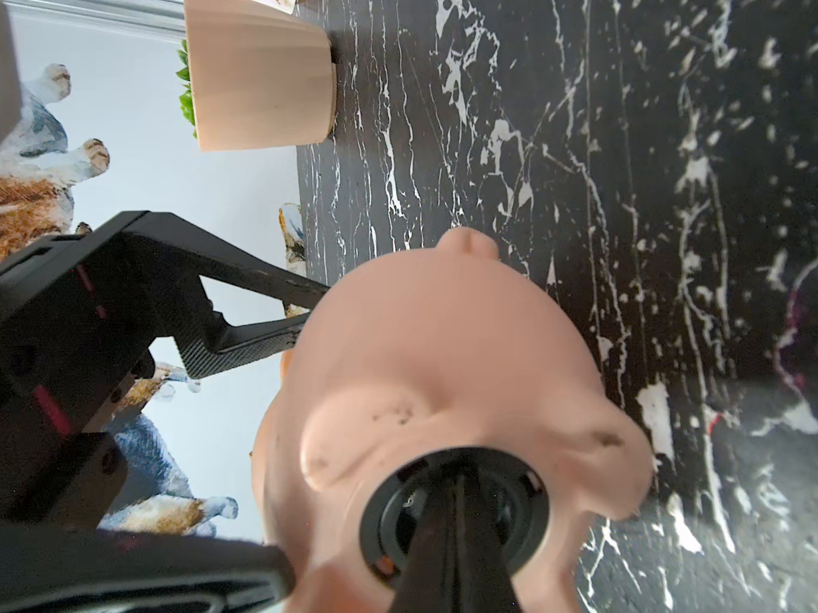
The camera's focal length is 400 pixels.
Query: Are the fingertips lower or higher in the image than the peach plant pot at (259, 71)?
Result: Lower.
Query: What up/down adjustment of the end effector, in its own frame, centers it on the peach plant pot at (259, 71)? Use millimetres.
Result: 71 up
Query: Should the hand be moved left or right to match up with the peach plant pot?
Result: left
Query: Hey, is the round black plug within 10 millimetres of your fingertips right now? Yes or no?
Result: No.
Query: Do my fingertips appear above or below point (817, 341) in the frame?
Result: Below.
